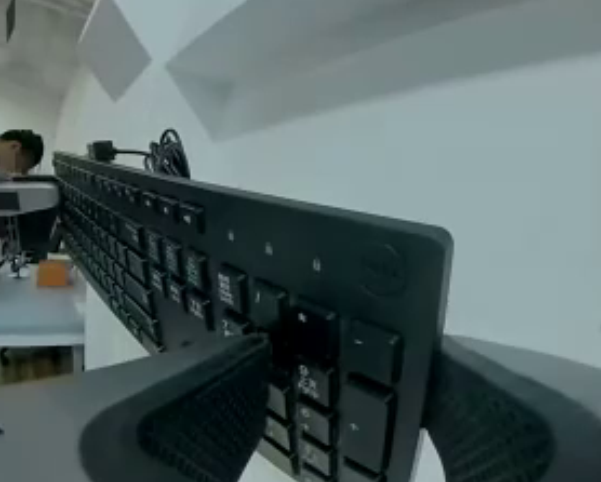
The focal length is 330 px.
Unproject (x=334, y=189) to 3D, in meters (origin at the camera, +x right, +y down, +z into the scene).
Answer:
(0.051, -0.079, 0.496)

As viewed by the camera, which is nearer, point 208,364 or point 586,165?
point 208,364

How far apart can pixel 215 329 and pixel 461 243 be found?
31.4 centimetres

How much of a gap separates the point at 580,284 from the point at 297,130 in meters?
0.49

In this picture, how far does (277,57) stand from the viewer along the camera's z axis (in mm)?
603

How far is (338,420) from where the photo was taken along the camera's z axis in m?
0.10

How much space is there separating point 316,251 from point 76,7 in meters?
3.36

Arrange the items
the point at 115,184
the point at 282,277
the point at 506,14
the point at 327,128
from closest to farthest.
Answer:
the point at 282,277 < the point at 115,184 < the point at 506,14 < the point at 327,128

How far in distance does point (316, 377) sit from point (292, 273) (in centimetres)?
3.4

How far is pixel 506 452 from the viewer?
56 millimetres

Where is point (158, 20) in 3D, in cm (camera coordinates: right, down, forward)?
(-35.8, -50.5, 65.0)

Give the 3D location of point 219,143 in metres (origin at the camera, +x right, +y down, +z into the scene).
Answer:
(-0.201, -0.230, 0.766)

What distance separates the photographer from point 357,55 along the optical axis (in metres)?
0.47

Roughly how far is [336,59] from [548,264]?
0.45 m

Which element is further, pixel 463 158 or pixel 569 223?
pixel 463 158

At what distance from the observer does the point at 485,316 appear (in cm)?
33.0

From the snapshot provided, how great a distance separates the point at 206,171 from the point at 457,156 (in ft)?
1.99

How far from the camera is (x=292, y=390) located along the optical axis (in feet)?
0.36

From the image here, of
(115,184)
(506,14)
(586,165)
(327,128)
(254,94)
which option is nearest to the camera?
(115,184)

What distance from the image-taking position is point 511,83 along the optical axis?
0.30 metres

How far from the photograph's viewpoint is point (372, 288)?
8.5 cm

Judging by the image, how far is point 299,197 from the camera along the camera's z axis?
1.807ft

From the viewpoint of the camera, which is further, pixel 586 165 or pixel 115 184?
pixel 586 165
